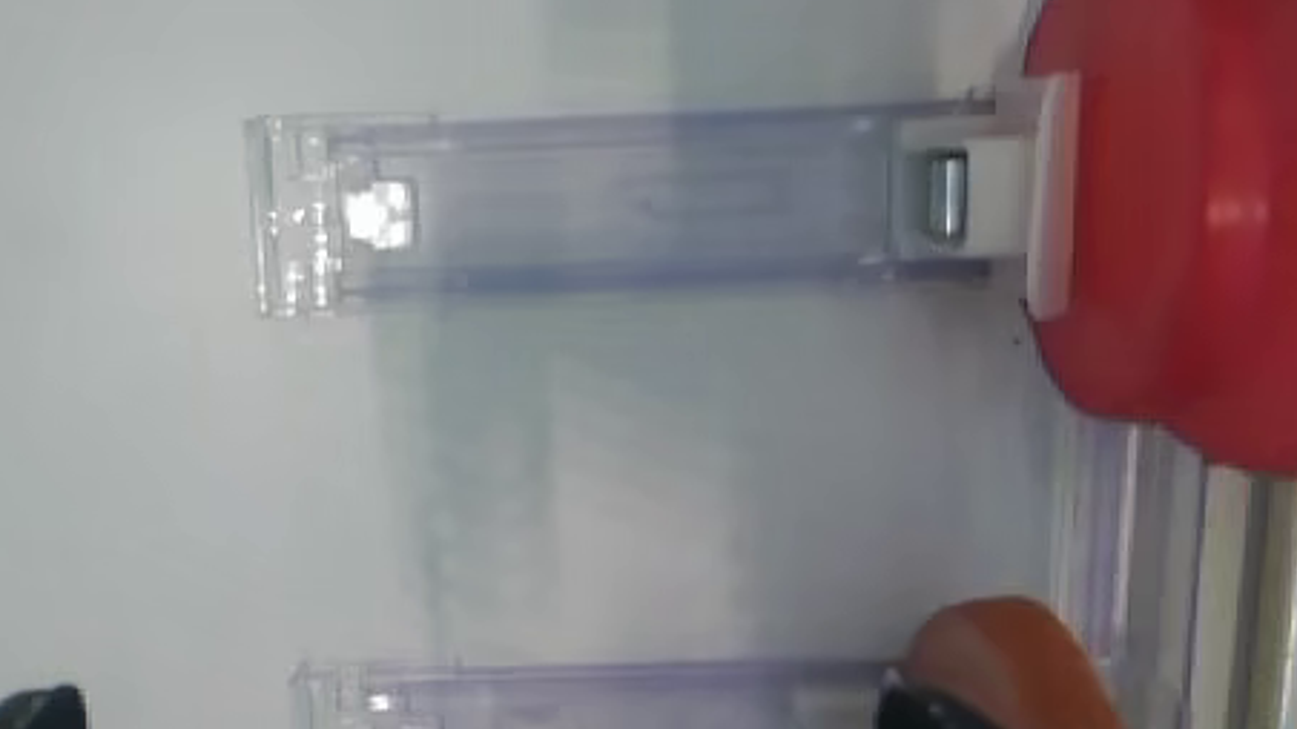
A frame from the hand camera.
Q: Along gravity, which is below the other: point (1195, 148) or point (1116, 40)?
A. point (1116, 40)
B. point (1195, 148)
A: A. point (1116, 40)
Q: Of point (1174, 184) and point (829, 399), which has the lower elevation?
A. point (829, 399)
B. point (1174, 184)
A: A. point (829, 399)
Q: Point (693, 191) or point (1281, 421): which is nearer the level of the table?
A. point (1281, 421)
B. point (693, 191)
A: B. point (693, 191)
